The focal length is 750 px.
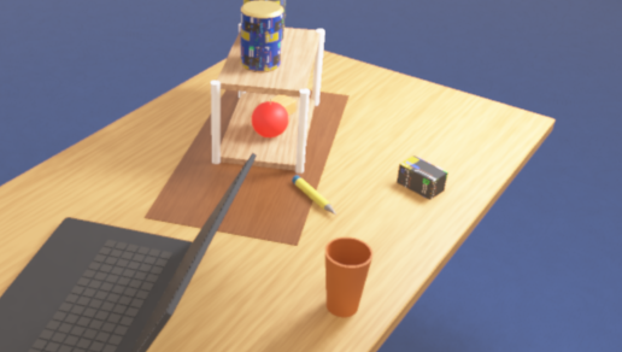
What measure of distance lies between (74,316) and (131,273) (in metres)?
0.12

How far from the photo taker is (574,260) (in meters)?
2.54

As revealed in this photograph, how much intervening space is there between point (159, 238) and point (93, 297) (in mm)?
164

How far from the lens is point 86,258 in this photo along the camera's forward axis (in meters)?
1.14

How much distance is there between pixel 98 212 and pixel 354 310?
47.7 cm

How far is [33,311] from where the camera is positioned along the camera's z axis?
1.03m

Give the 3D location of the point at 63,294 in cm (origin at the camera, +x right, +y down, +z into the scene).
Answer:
(-36.2, 17.4, 106.5)

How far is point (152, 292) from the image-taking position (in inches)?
42.67

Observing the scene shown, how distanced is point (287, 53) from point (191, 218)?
384 millimetres

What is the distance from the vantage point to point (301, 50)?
1.45m

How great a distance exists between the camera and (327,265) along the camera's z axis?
1.05 metres

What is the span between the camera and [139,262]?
113.7 cm

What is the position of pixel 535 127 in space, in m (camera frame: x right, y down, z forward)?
(0.456, -0.099, 1.590)

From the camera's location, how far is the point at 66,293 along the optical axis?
1068mm

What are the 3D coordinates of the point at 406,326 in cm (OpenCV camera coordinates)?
(28.1, 44.3, 223.4)

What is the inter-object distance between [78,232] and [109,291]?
0.16 m

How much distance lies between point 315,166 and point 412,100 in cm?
35.5

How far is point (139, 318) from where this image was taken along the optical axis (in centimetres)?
103.7
